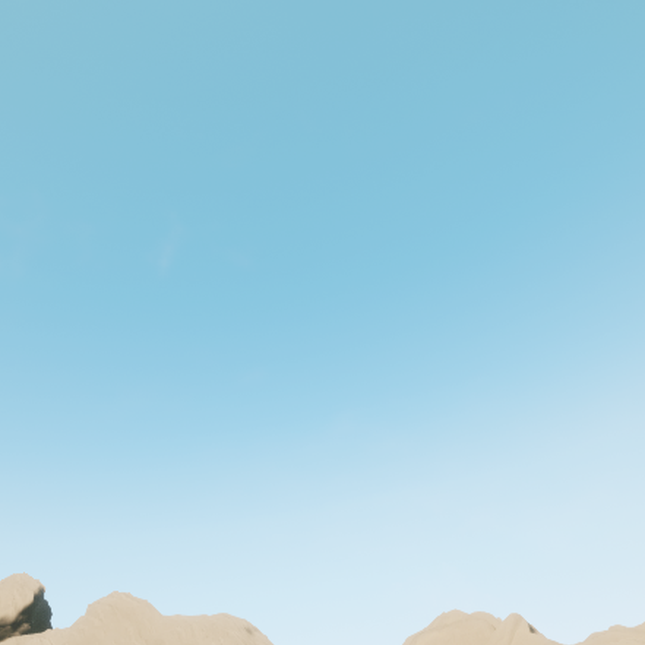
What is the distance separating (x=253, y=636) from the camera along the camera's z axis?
77.1 meters

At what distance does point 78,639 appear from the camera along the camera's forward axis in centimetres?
7083

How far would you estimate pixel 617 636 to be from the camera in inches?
844

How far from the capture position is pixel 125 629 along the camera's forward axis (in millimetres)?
72919

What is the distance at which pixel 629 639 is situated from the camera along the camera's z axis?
2048 cm

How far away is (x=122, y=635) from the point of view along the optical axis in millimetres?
72086

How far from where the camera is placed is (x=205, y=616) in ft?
246

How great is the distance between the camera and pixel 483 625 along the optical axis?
21.1 metres

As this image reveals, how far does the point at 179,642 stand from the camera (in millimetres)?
70735
